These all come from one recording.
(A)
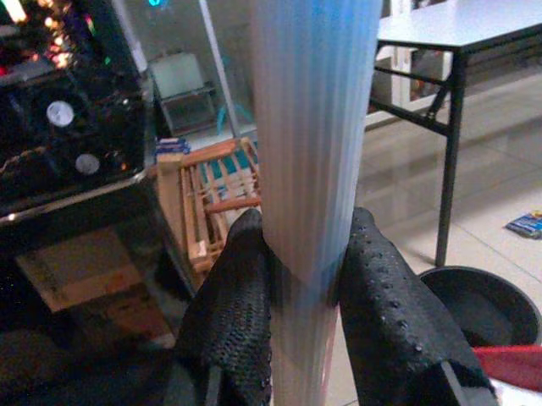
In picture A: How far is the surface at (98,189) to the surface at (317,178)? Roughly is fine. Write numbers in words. five hundred thirty-three millimetres
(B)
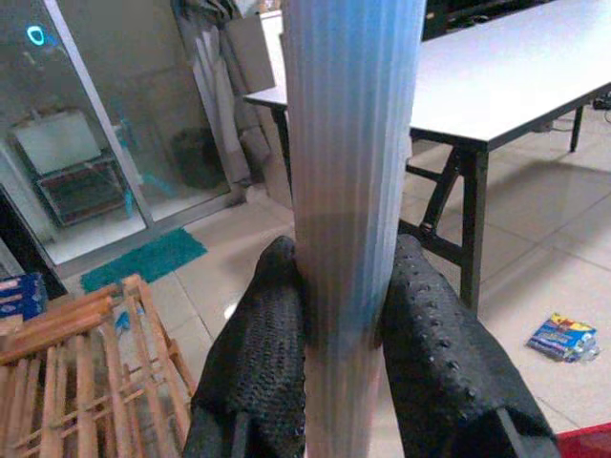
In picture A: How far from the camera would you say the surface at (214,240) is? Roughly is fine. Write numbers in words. seven hundred eighty-four millimetres
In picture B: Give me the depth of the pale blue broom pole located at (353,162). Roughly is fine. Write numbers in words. sixty-two millimetres
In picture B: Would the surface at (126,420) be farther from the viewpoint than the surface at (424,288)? yep
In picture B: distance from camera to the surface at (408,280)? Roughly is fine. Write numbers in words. seventy-seven millimetres
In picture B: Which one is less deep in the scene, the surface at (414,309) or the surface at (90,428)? the surface at (414,309)
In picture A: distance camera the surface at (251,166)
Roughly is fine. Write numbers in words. one thousand forty-three millimetres
